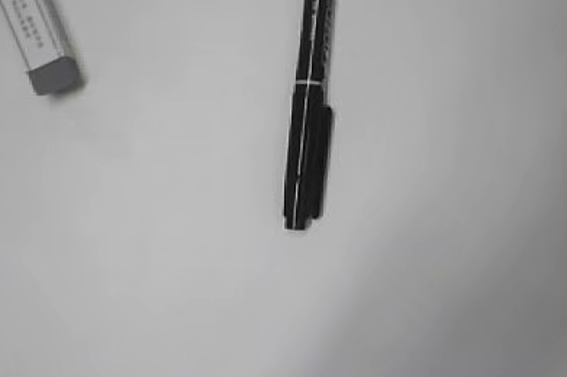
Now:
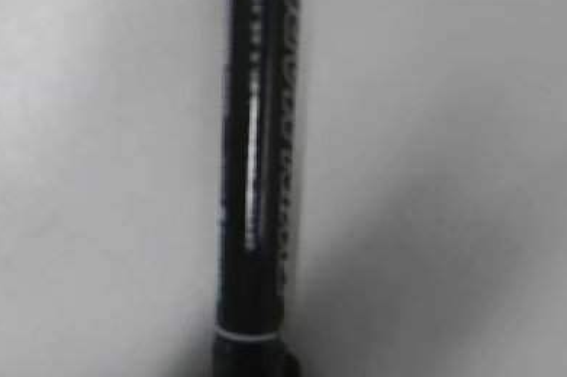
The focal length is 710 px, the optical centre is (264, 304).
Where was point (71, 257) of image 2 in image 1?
[214, 49]
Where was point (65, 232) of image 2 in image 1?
[211, 38]
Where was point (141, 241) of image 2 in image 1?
[242, 39]
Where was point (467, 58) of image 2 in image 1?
out of view
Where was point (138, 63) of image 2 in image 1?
out of view
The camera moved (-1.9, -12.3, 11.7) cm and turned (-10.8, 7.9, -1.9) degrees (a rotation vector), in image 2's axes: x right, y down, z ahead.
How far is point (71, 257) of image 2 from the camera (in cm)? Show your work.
Same point in image 1: (214, 49)
Lens distortion: small
Corrected for the turn = (214, 49) rotated by (10.8, -7.9, 1.9) degrees = (116, -126)
Disparity in y = -126 - 257 = -383 px
Pixels from centre = -126 - 304 = -430 px
Depth = (focal length × move down - pixels from centre × move ahead) / disparity = (710 × (-12.3) - (-430) × 11.7) / (-383) = (-8733 - (-5031)) / (-383) = -3702 / (-383) = 9.7 cm
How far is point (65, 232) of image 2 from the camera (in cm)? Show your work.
Same point in image 1: (211, 38)
Lens distortion: small
Corrected for the turn = (211, 38) rotated by (10.8, -7.9, 1.9) degrees = (113, -140)
Disparity in y = -140 - 232 = -372 px
Pixels from centre = -140 - 304 = -444 px
Depth = (focal length × move down - pixels from centre × move ahead) / disparity = (710 × (-12.3) - (-444) × 11.7) / (-372) = (-8733 - (-5194.8)) / (-372) = -3538.2 / (-372) = 9.5 cm
